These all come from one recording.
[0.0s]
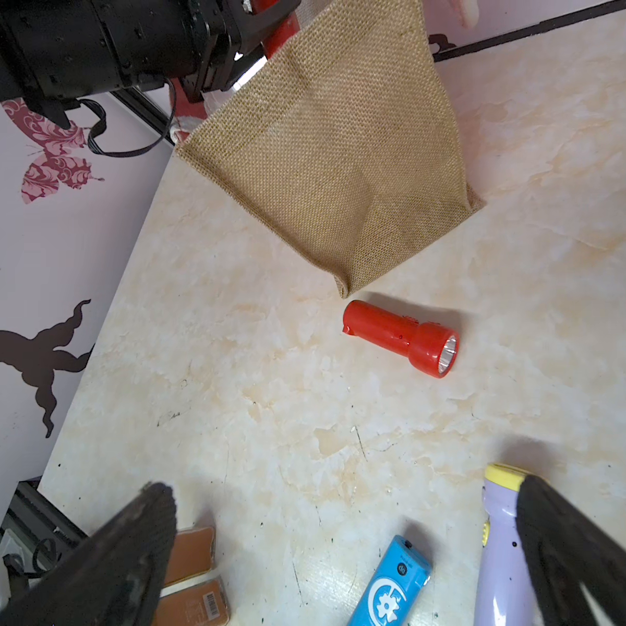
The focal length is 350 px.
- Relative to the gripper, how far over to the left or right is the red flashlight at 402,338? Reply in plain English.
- 5.3 cm to the right, more or less.
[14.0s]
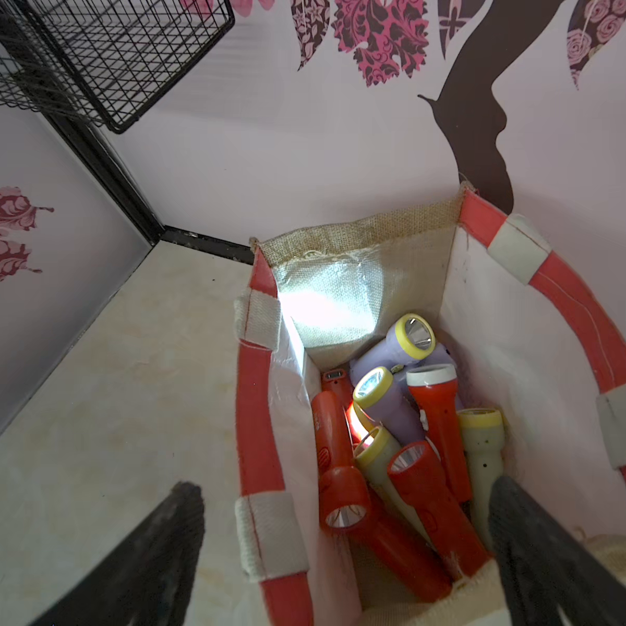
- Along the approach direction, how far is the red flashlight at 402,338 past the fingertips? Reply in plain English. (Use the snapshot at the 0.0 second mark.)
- It's 22.9 cm.
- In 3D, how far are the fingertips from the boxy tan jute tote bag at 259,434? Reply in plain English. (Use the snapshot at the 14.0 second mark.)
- I'd put it at 13.2 cm.
